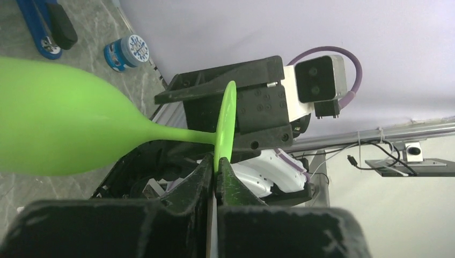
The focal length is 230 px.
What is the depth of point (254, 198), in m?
0.08
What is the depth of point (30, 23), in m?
0.36
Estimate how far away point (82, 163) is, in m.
0.14
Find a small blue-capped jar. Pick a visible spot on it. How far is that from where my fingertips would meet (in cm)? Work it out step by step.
Where the fingertips would meet: at (217, 157), depth: about 14.9 cm
Small blue-capped jar: at (127, 54), depth: about 46.9 cm
Ahead = object depth - fingertip depth = 46.9 - 14.9 = 32.0 cm
Right of the fingertips: about -19.6 cm
Down from the fingertips: about -17.3 cm
Straight-line distance = sqrt(ahead^2 + right^2 + down^2) = sqrt(32.0^2 + (-19.6)^2 + (-17.3)^2) = 41.3 cm
